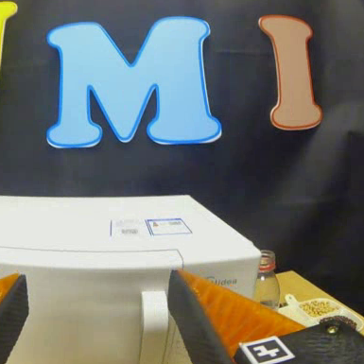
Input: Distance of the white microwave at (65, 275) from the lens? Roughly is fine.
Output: Depth: 23 centimeters.
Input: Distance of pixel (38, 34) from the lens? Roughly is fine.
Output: Depth: 53 centimeters.
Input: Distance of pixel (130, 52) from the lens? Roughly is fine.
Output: Depth: 56 centimeters.
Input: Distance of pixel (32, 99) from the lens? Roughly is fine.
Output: Depth: 54 centimeters.
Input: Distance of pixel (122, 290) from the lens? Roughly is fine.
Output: Depth: 24 centimeters.
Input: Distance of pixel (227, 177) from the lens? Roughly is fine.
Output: Depth: 64 centimeters.
